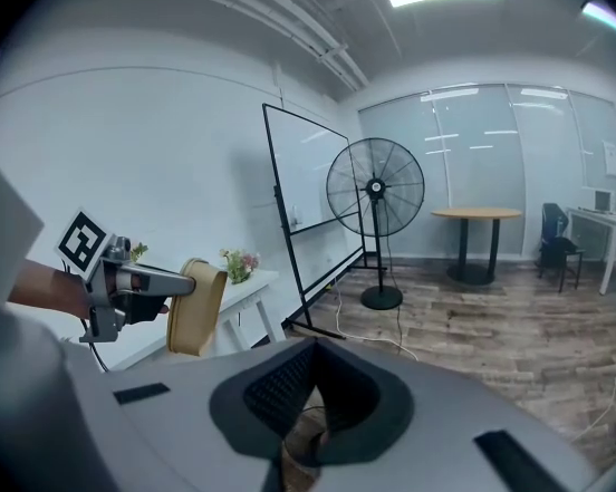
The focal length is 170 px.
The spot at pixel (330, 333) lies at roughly 1.12 meters from the camera.
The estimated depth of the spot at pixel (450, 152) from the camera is 1.65 meters.
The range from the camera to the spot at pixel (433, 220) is 2.05 meters.
